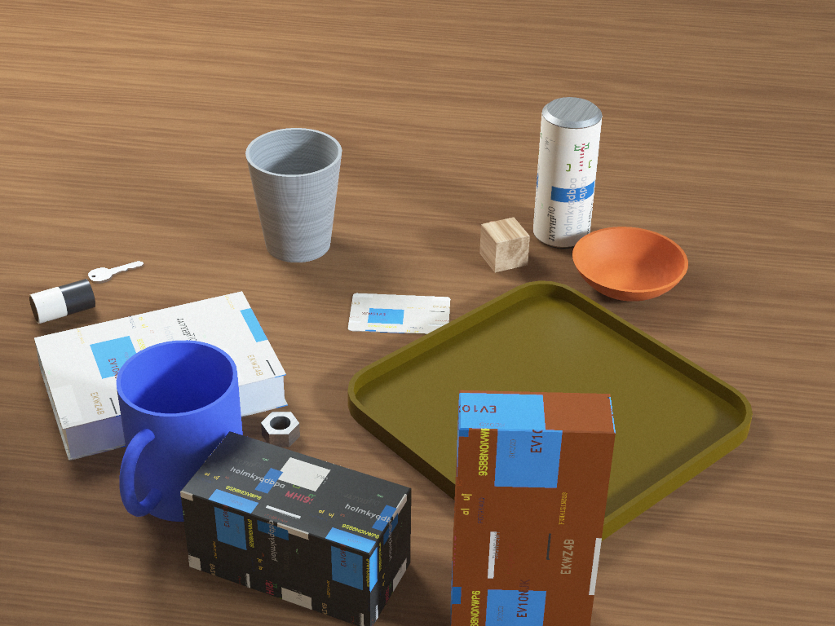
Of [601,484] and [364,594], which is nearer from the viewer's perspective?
[601,484]

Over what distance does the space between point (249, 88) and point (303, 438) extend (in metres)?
0.582

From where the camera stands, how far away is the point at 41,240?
1.293 metres

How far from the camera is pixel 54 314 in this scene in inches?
46.58

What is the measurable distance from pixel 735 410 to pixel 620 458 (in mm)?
114

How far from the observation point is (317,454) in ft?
3.494

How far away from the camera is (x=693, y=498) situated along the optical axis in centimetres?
103.2

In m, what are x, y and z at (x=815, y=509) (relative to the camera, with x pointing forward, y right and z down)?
(1.025, 0.293, 0.144)

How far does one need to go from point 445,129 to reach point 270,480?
629 mm

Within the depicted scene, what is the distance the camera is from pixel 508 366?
1.148m

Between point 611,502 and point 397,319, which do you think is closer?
point 611,502

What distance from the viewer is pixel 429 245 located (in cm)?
129.4

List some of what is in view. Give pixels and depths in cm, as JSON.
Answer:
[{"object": "nut", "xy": [280, 429], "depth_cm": 108.7}, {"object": "box", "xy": [529, 506], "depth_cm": 84.8}]

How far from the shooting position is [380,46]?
1.625 meters

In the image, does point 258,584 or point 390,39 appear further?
point 390,39

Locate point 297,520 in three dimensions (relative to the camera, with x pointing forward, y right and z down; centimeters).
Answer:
(90.6, -7.8, 13.5)

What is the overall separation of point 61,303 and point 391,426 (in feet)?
1.029

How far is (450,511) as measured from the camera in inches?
40.07
